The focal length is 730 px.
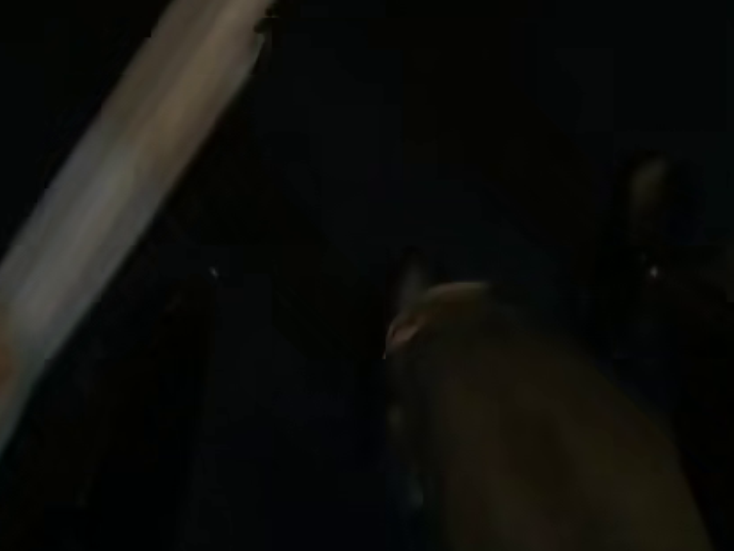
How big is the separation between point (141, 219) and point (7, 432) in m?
0.19

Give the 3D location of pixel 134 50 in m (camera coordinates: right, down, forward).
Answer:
(-0.187, -0.181, 0.571)

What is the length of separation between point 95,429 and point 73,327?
0.55 meters

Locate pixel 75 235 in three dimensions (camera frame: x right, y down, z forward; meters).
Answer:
(-0.231, -0.032, 0.577)

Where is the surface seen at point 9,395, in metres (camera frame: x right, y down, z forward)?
(-0.267, 0.089, 0.554)

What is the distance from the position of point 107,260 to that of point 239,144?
14.1cm

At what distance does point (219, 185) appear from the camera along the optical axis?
0.60 m

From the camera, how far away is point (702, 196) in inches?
26.45

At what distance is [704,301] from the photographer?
0.10 metres

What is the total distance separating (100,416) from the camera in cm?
7.3

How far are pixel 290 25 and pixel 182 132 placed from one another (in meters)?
0.13

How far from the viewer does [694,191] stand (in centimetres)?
66.8

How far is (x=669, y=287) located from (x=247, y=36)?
1.761ft

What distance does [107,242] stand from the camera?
0.58m

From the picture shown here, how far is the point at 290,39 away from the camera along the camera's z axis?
59.4 cm

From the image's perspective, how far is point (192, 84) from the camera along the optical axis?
58.4 cm

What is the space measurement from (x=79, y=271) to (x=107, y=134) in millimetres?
111

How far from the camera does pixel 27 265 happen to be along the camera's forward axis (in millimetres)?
568
